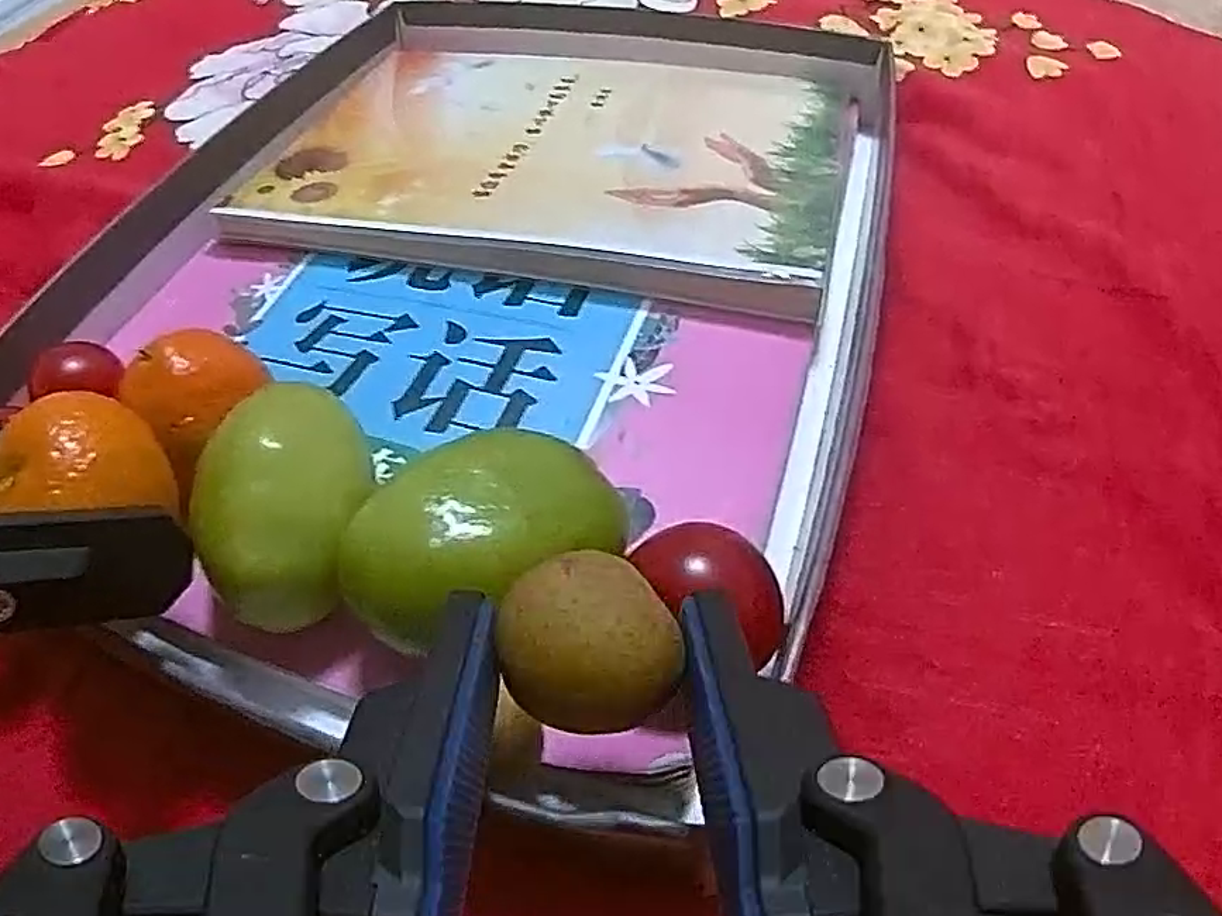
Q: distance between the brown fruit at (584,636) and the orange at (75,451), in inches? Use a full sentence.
The segment joining the brown fruit at (584,636) and the orange at (75,451) has a length of 3.6 inches.

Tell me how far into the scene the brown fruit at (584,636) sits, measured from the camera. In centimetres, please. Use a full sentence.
Along the camera's viewing axis, the brown fruit at (584,636) is 10.9 centimetres out.

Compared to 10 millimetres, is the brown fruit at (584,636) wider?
Yes

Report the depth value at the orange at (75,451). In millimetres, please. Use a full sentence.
From the viewpoint of this photo, the orange at (75,451) is 129 millimetres away.

